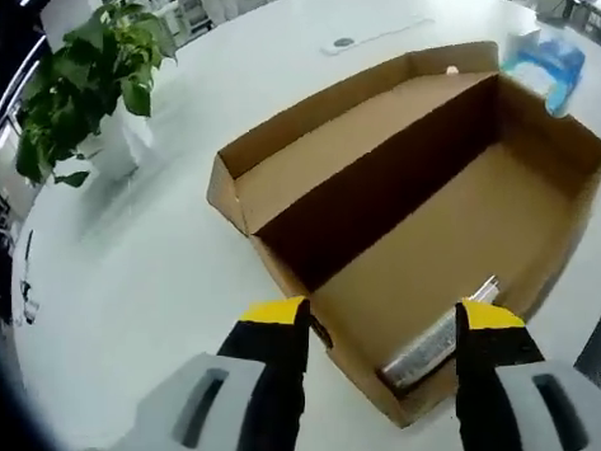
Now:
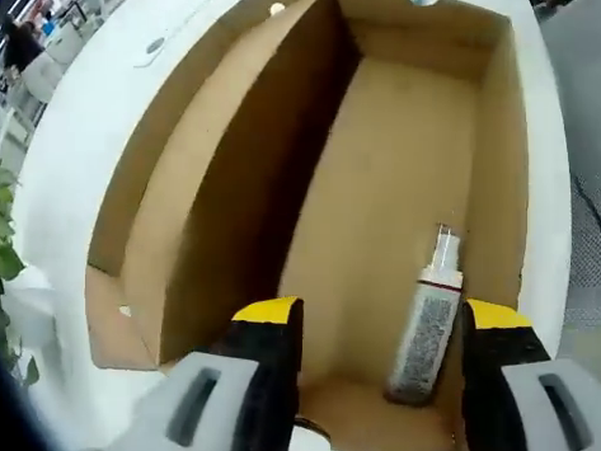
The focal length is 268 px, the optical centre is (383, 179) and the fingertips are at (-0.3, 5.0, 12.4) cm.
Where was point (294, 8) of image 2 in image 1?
[462, 78]
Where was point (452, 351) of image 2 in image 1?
[451, 358]
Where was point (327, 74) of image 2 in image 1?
[460, 144]
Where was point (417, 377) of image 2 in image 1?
[408, 367]
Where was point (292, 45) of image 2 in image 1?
[446, 112]
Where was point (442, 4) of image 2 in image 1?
[567, 121]
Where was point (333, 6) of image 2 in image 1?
[489, 93]
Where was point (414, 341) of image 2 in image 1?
[425, 340]
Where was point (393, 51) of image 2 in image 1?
[519, 145]
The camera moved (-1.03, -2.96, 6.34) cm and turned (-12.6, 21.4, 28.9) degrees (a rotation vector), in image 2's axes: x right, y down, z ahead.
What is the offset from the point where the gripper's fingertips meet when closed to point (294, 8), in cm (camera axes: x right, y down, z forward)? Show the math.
In image 1: (462, 78)
Lens distortion: too large to triangulate
Depth by eye ~ 18.7 cm
Right of the camera ~ -7.7 cm
Down from the camera ~ -14.7 cm
Offset = (right, down, depth) - fingertips = (-7.7, -14.7, 18.7) - (-0.3, 5.0, 12.4) = (-7.4, -19.7, 6.3) cm
Between the fingers? no
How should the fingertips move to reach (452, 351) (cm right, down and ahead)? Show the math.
In image 1: (451, 358)
Lens distortion: large, but it has little effect on this depth
Without the rotation = (451, 358) rotated by (12.6, -21.4, -28.9) degrees = (404, 254)
Shift in y = 254 - 351 = -97 px
Pixels from centre = 254 - 179 = 75 px
Depth = (focal length * move down - pixels from centre * move ahead) / shift = (268 * (-2.96) - 75 * 6.34) / (-97) = (-793.28 - 475.5) / (-97) = -1268.78 / (-97) = 13.1 cm
Right of the camera ~ 4.1 cm
Down from the camera ~ 10.2 cm
Offset = (right, down, depth) - fingertips = (4.1, 10.2, 13.1) - (-0.3, 5.0, 12.4) = (4.4, 5.2, 0.7) cm
Between the fingers? no
